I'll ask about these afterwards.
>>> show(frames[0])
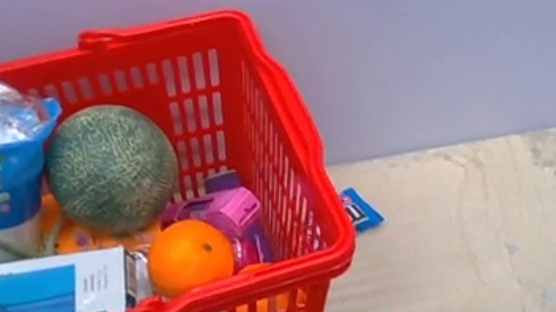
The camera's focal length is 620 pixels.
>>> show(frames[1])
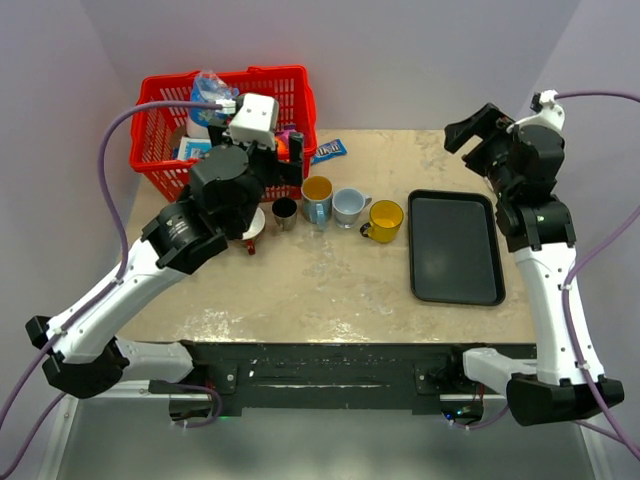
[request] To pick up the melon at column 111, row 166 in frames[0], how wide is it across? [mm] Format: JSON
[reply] {"answer_mm": 112}
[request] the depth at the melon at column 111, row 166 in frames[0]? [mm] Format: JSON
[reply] {"answer_mm": 531}
